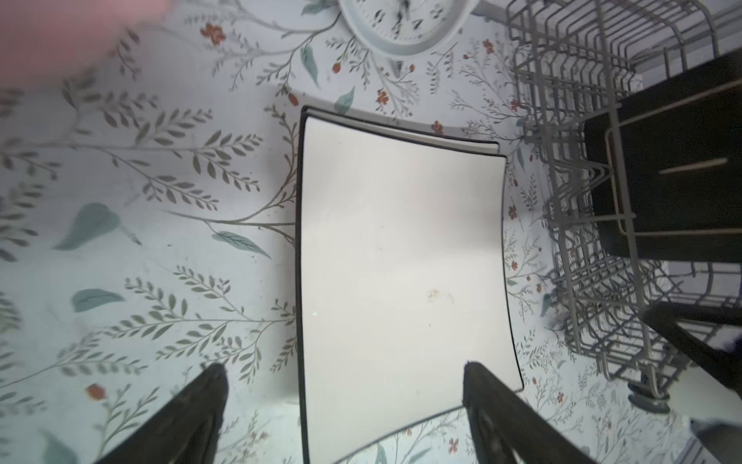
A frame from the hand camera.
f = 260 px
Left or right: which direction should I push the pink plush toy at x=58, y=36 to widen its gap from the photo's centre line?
left
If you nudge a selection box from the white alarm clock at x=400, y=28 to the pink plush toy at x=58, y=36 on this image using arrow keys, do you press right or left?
left
